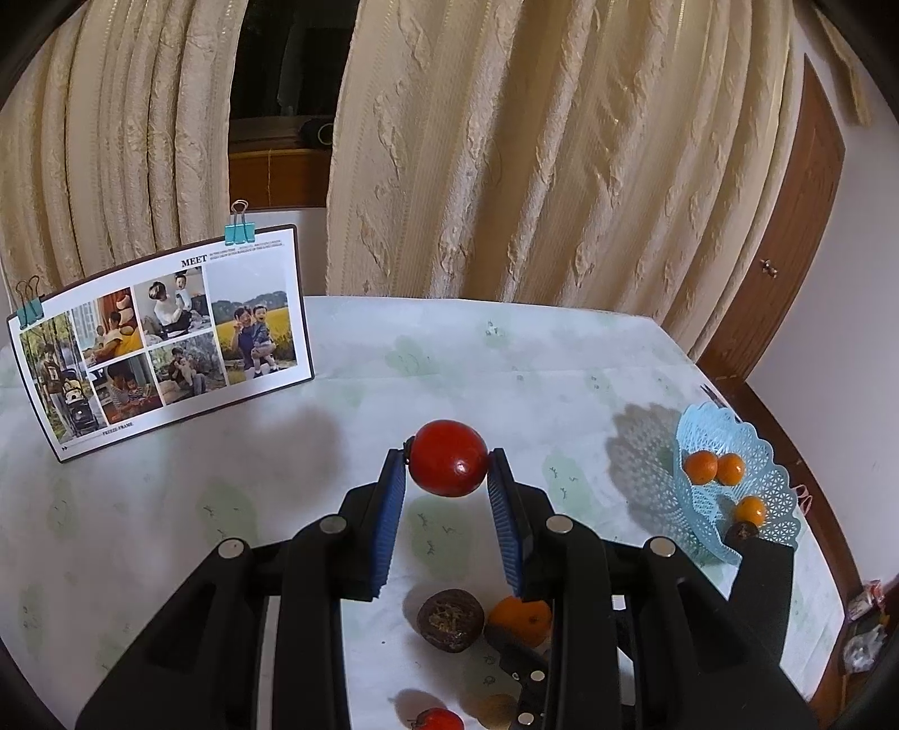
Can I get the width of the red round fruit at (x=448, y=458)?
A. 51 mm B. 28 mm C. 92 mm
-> B
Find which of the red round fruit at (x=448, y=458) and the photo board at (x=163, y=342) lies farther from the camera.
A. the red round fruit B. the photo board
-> B
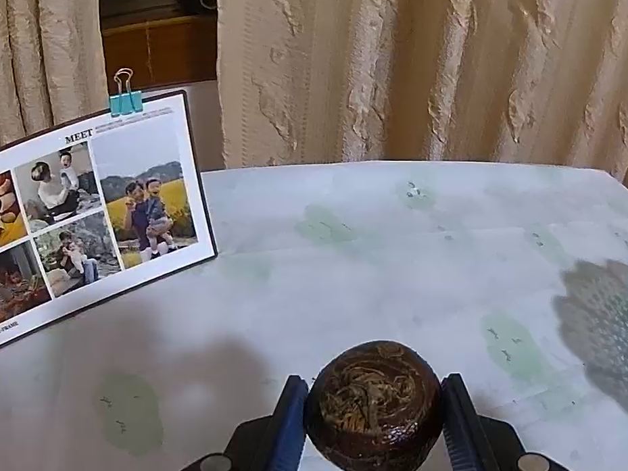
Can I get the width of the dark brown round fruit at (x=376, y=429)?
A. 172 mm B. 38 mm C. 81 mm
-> B
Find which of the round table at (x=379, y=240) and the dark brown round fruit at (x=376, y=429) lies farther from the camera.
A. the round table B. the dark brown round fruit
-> A
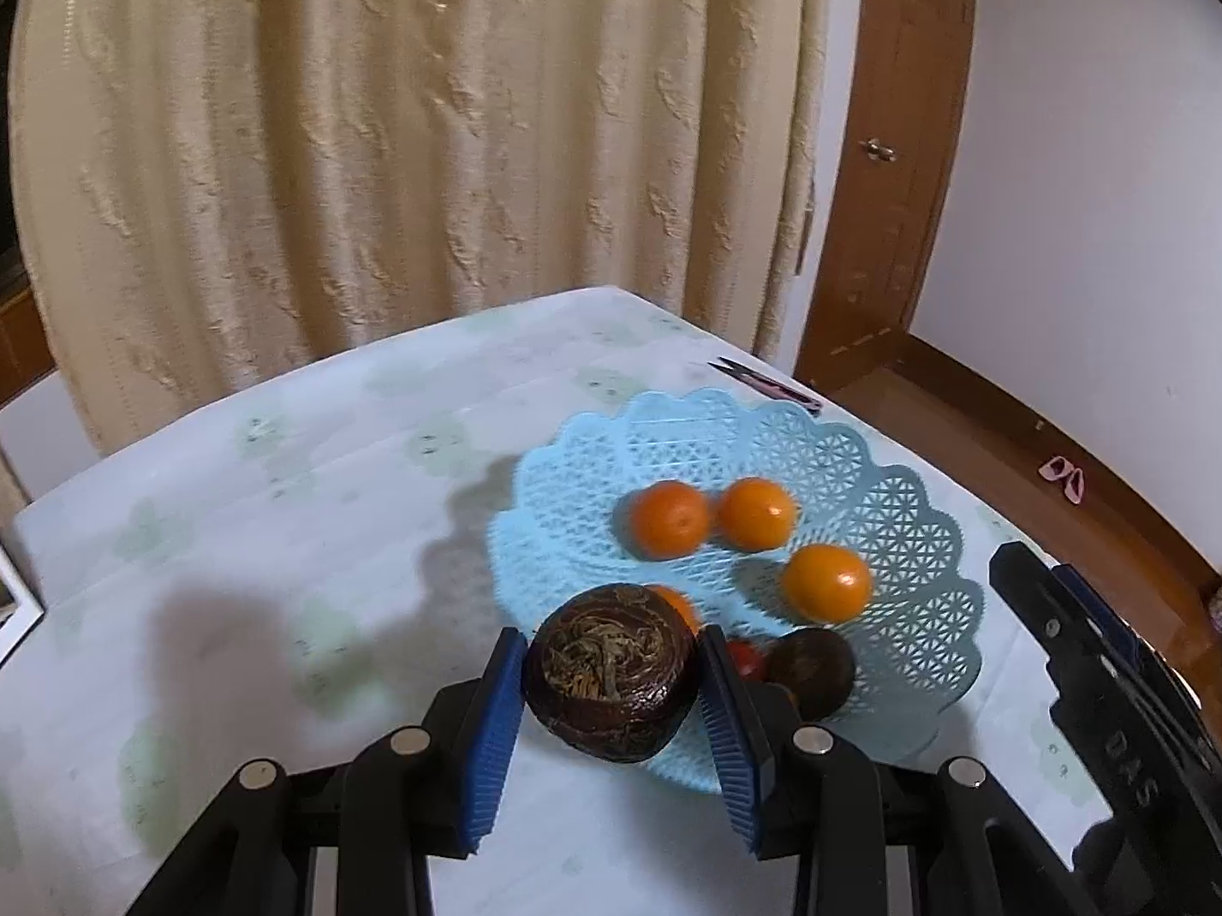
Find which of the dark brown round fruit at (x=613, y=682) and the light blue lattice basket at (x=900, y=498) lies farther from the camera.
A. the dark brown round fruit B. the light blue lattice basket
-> B
